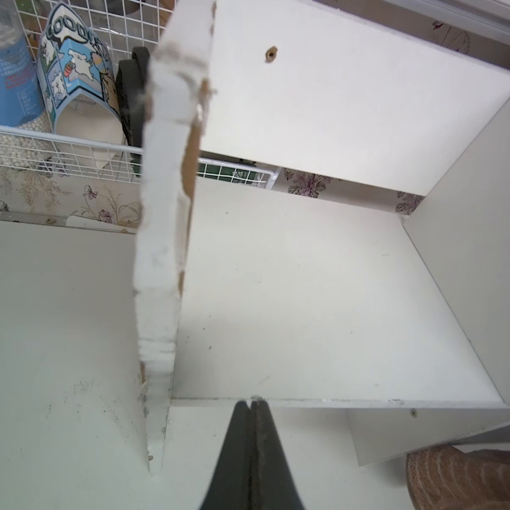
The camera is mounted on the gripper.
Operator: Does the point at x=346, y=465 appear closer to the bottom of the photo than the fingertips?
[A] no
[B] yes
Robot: B
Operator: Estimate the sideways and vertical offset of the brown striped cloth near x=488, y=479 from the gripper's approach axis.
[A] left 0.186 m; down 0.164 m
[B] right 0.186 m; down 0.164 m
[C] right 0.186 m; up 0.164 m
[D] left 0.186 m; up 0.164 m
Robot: B
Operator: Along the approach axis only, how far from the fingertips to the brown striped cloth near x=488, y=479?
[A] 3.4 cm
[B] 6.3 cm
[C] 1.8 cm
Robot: B
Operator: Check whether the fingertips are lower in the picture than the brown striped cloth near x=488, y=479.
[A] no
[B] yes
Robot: A
